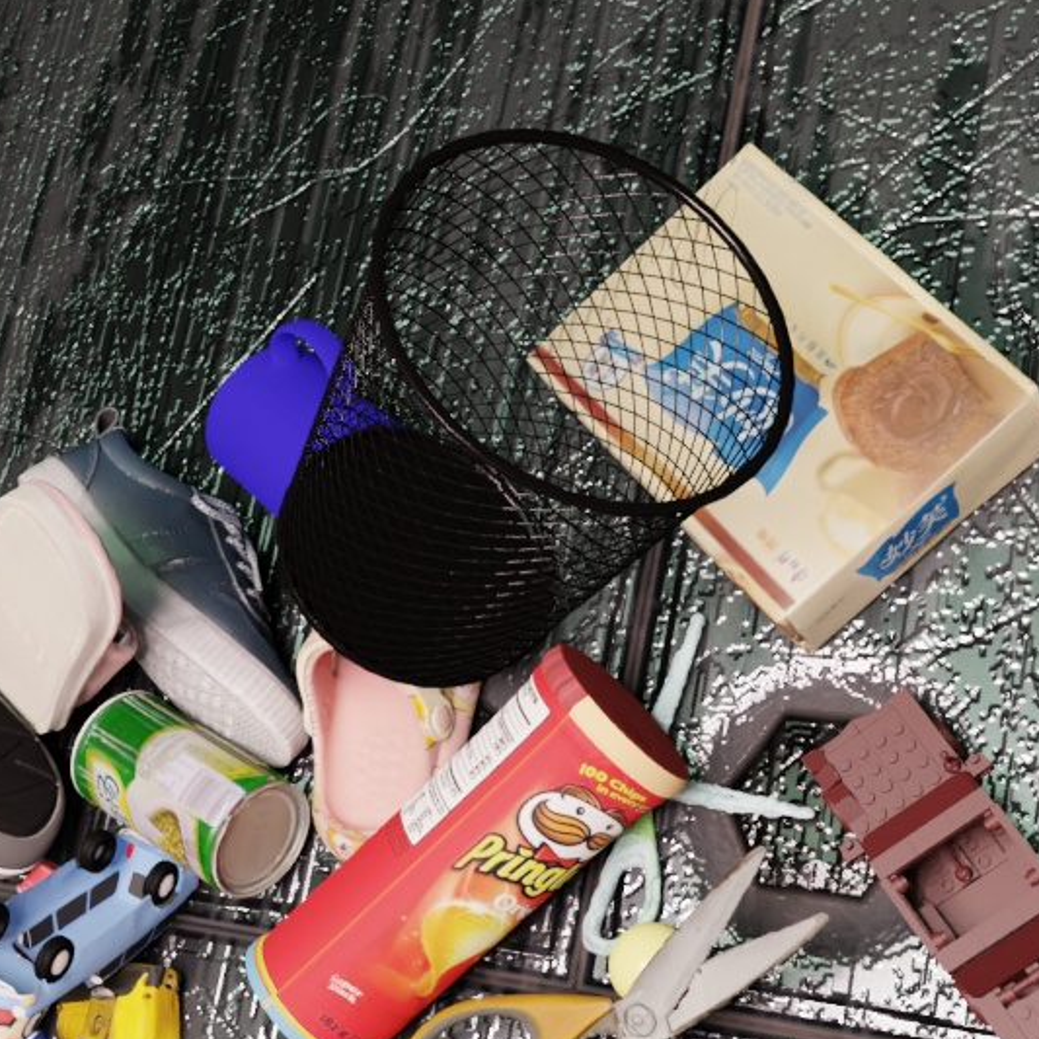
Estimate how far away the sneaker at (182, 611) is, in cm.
97.3
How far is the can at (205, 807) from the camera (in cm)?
93.6
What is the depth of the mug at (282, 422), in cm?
95.1
